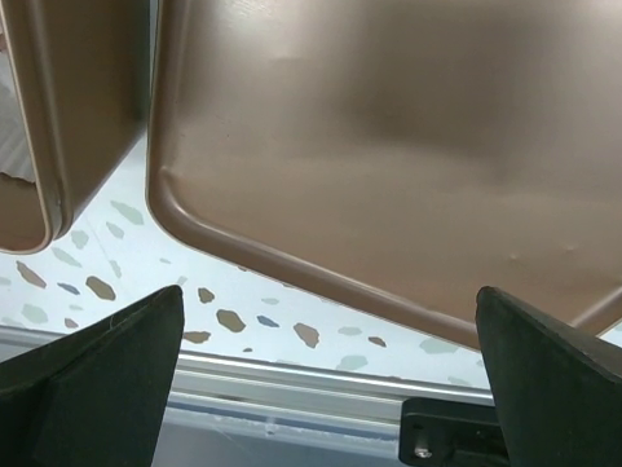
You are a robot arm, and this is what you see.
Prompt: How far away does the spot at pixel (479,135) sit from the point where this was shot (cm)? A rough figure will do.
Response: About 16 centimeters

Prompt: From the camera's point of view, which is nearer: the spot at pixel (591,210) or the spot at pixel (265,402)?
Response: The spot at pixel (591,210)

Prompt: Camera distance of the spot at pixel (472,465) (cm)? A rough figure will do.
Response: About 30 centimeters

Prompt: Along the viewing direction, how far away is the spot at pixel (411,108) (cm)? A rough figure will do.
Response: About 16 centimeters

